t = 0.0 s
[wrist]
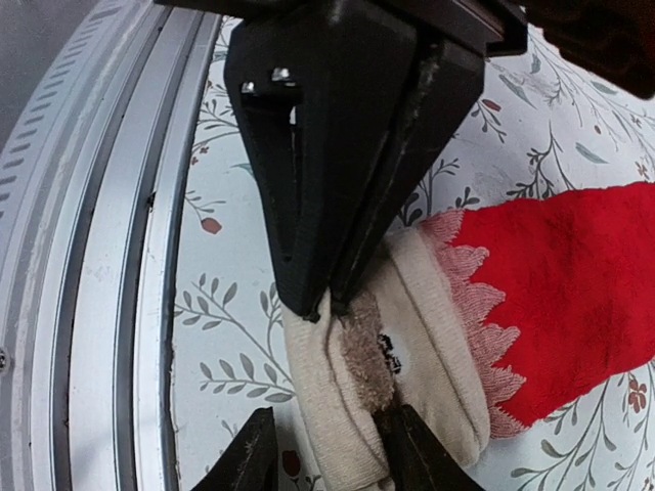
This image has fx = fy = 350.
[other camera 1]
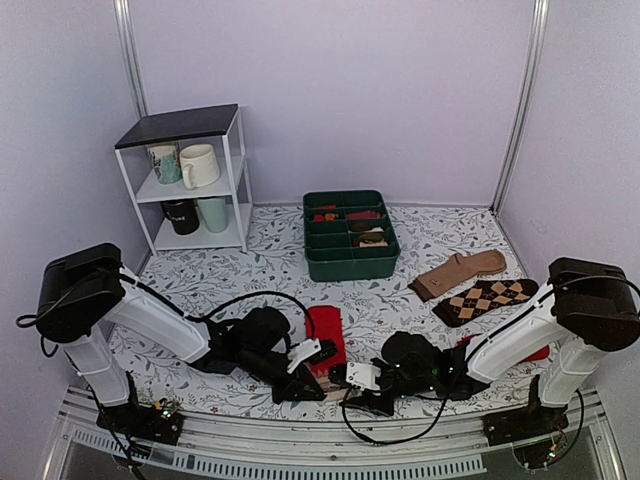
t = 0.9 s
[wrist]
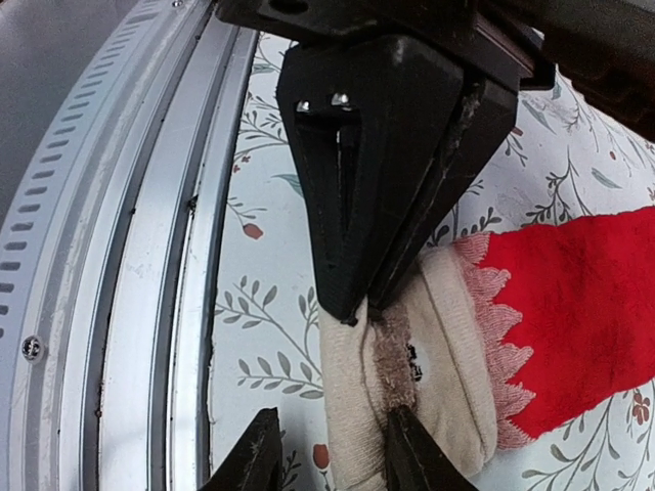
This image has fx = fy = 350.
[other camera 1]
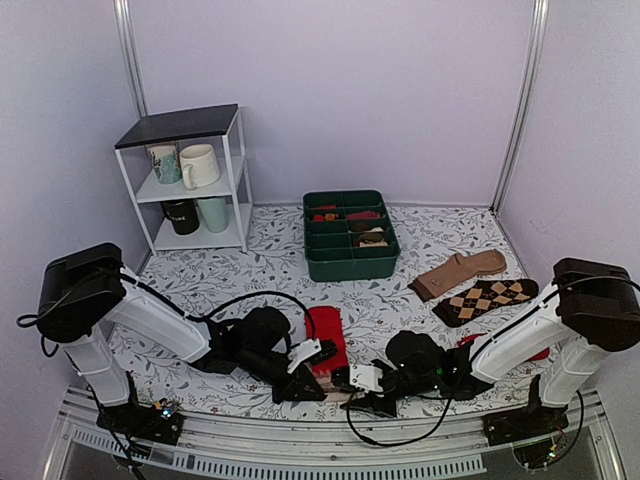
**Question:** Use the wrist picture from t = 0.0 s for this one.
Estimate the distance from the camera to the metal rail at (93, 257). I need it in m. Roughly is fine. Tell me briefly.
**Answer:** Somewhere near 0.12 m.

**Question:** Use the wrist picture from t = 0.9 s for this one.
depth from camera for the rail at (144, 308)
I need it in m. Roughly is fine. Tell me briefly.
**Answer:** Approximately 0.12 m.

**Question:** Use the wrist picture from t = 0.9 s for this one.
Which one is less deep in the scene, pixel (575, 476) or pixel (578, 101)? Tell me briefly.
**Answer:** Pixel (575, 476) is closer.

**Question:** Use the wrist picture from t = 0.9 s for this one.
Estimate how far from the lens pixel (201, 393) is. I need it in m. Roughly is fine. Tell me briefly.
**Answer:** Estimated at 0.11 m.

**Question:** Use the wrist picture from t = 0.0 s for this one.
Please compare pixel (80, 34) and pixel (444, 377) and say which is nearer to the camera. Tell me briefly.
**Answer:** Pixel (444, 377) is closest.

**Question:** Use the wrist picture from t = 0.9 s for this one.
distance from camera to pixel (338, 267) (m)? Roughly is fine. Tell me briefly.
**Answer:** That's 0.10 m.

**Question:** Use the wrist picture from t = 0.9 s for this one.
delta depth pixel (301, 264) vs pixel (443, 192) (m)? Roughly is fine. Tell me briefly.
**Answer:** 0.04 m.

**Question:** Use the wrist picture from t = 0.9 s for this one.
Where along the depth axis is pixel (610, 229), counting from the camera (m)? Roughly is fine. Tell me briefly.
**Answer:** 0.13 m.

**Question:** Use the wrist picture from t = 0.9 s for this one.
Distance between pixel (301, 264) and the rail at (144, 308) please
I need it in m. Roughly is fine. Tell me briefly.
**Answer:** Somewhere around 0.06 m.

